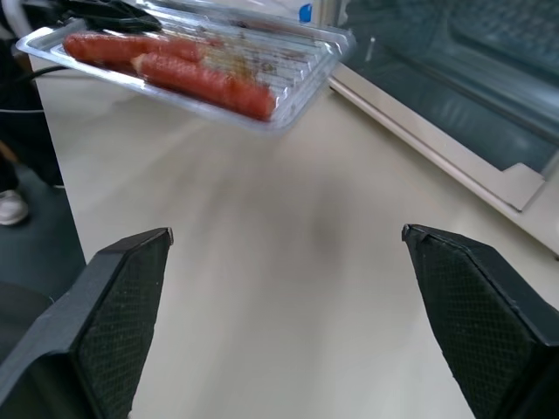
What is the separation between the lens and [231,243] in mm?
256

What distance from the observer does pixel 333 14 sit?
333 mm

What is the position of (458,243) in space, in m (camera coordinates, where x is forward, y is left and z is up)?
(0.078, -0.042, -0.008)

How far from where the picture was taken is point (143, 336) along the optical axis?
0.258ft

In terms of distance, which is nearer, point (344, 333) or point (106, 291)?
point (106, 291)

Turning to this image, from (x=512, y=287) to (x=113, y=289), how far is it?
0.076 m

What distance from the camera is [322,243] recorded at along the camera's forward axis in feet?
0.843

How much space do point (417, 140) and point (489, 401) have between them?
0.872 ft

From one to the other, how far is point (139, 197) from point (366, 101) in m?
0.222

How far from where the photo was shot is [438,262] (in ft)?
0.277

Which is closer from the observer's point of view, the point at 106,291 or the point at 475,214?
the point at 106,291

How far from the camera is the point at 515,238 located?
26.3 centimetres

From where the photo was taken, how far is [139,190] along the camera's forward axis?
287 mm

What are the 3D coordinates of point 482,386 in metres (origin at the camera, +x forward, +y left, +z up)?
(0.067, -0.041, -0.035)

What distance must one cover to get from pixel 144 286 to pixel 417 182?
282mm

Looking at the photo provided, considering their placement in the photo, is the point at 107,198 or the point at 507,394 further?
the point at 107,198

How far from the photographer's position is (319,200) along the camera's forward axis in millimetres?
288
